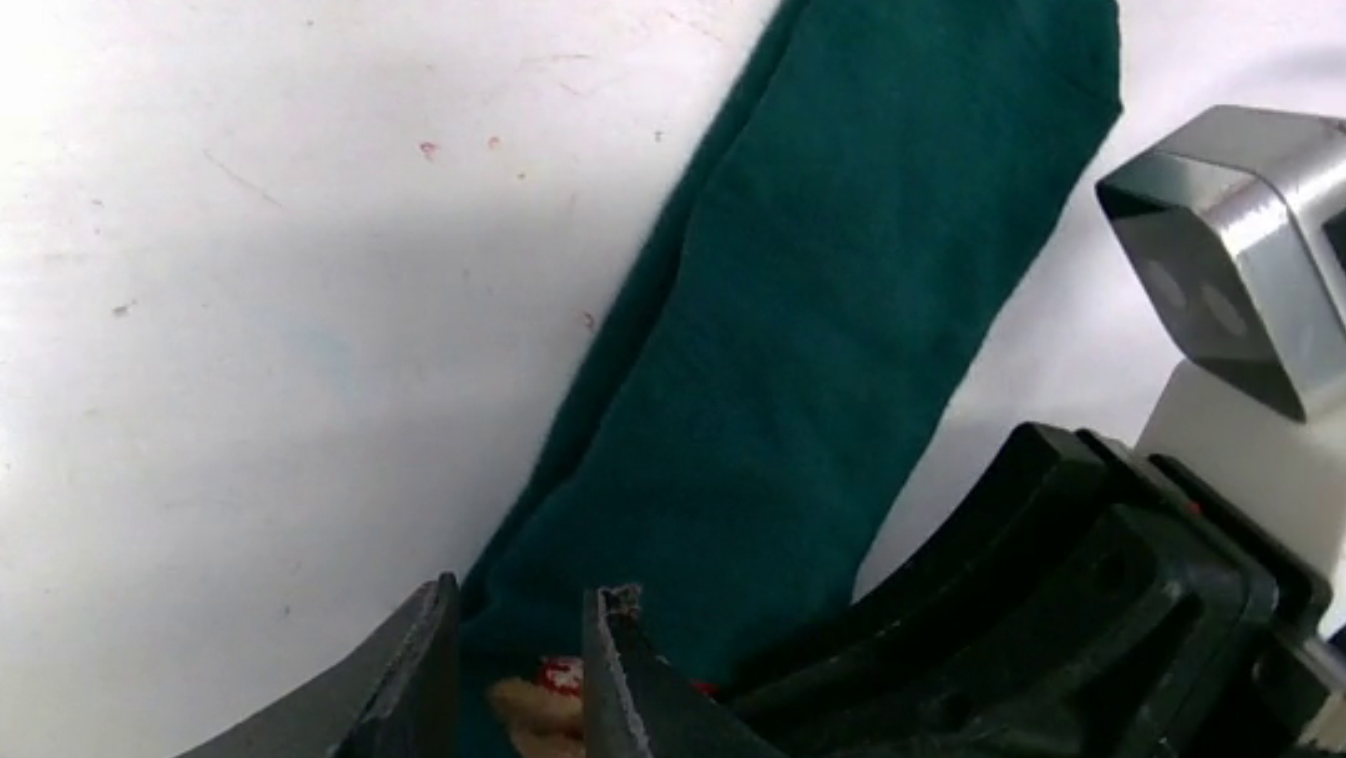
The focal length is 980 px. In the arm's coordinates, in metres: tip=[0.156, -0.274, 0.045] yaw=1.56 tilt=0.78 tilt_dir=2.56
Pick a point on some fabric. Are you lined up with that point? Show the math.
Fabric: pixel (923, 103)
Where the gripper would land if lowered straight down: (431, 540)
Offset right in the picture ≈ 0.108 m
Offset up in the picture ≈ 0.083 m
Picture right, in the arm's axes = (cos(yaw), sin(yaw)) = (cos(1.56), sin(1.56)) = (0.011, 1.000)
Picture up, in the arm's axes = (-sin(yaw), cos(yaw)) = (-1.000, 0.011)
Move = offset right * picture right + offset up * picture up = 0.108 * (0.011, 1.000) + 0.083 * (-1.000, 0.011) = (-0.082, 0.109) m
Target = tip + move = (0.156, -0.274) + (-0.082, 0.109) = (0.074, -0.165) m
Distance to move = sqrt((-0.082)^2 + 0.109^2) = 0.136 m
Lined up (within 0.02 m)? 0.136 >= 0.02, so no
